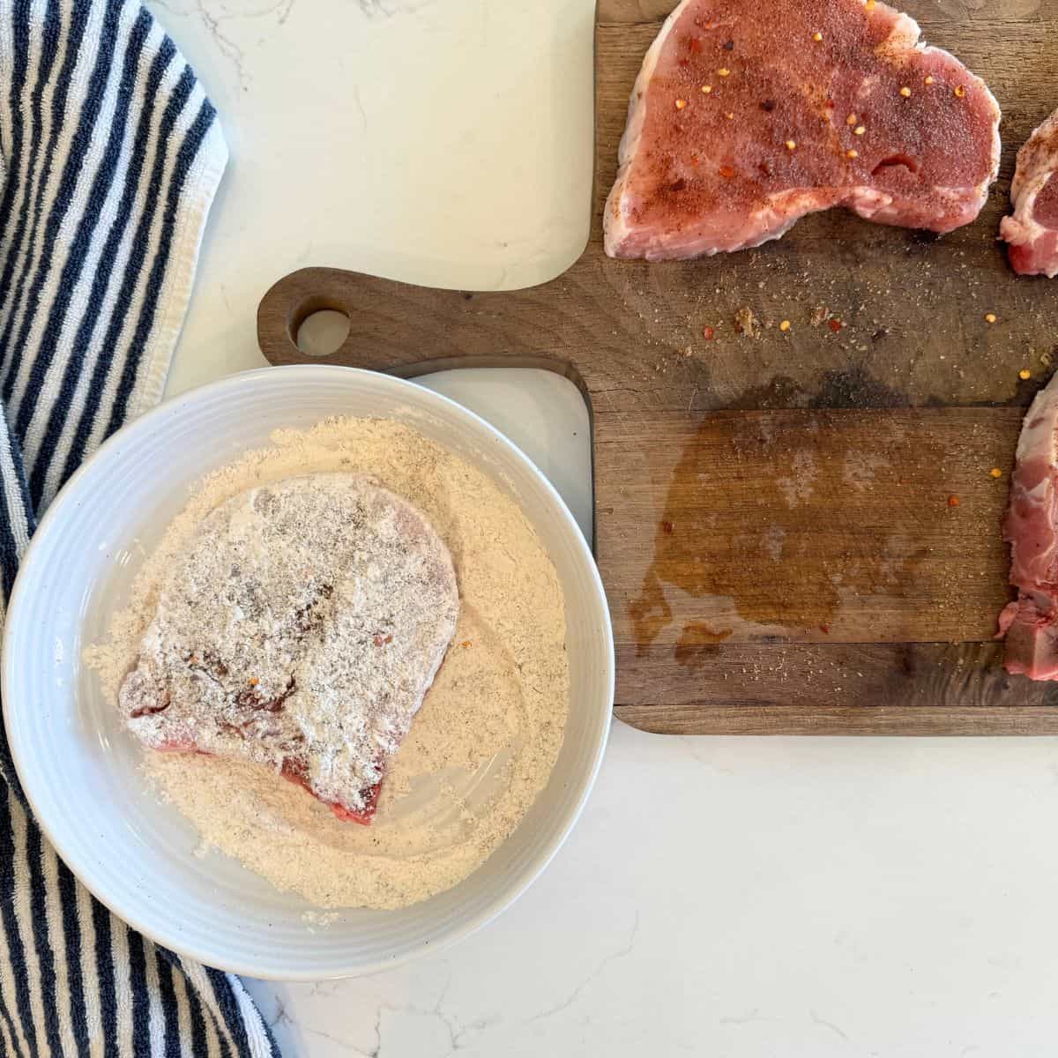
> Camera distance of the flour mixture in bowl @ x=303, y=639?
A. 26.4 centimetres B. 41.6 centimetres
B. 41.6 centimetres
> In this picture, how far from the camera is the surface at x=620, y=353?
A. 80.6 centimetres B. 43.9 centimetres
B. 43.9 centimetres
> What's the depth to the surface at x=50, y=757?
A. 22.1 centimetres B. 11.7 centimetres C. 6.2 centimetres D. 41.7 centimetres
D. 41.7 centimetres
